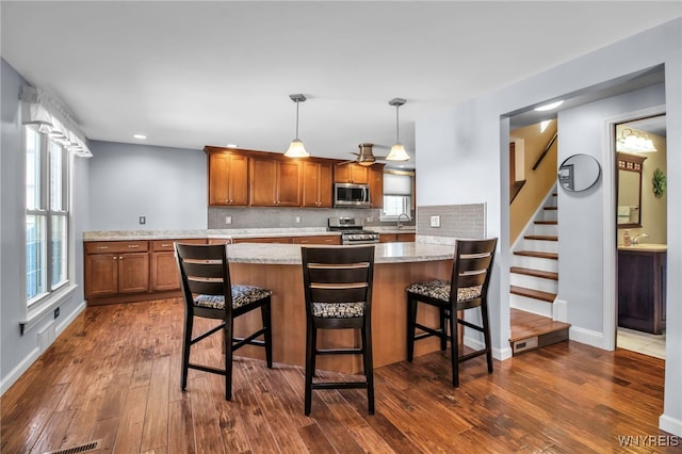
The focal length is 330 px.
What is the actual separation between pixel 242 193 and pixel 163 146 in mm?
1338

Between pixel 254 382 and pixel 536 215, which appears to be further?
pixel 536 215

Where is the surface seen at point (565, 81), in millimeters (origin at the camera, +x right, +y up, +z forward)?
(1555, 1009, 2305)

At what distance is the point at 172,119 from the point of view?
3.65 m

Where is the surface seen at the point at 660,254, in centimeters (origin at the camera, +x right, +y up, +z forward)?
(305, -26, 318)

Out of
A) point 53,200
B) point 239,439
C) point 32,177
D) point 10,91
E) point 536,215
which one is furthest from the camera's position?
point 536,215

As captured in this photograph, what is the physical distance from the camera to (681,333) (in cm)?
175

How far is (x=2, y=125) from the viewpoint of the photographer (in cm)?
223

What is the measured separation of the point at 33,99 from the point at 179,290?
3.06 metres

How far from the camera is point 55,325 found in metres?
3.21

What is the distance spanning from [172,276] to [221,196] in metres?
1.38

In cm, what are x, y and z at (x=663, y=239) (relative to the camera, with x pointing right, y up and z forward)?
(399, -15, 411)

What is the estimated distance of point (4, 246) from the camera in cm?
224

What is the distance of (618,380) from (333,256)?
2227 millimetres

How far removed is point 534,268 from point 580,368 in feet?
4.96

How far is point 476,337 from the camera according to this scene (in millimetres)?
2938

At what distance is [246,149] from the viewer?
5.27 meters

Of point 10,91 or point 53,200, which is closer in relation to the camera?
point 10,91

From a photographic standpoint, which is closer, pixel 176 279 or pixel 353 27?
pixel 353 27

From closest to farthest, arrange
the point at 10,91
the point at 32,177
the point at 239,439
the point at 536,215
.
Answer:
1. the point at 239,439
2. the point at 10,91
3. the point at 32,177
4. the point at 536,215

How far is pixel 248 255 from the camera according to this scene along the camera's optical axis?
7.68 feet

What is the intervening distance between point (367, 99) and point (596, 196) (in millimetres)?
2235

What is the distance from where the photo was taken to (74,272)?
3846 mm
